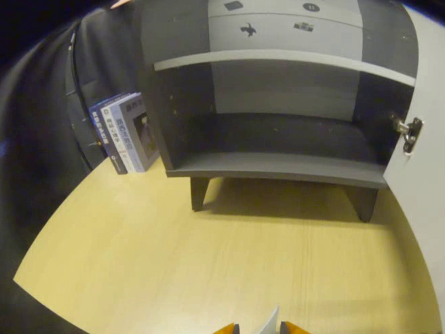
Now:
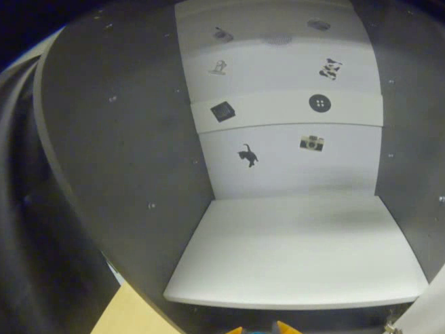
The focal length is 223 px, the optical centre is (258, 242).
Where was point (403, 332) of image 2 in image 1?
[409, 126]
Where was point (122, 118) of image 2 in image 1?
out of view
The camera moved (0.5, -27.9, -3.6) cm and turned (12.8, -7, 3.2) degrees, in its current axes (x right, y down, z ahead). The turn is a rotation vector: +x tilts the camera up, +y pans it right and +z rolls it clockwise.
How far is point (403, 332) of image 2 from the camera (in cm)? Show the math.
Same point in image 1: (409, 126)
Lens distortion: too large to triangulate
Estimated depth ≈ 23.9 cm
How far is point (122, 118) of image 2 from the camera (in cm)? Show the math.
Same point in image 1: out of view, so can't triangulate
Estimated depth ≈ 17.7 cm
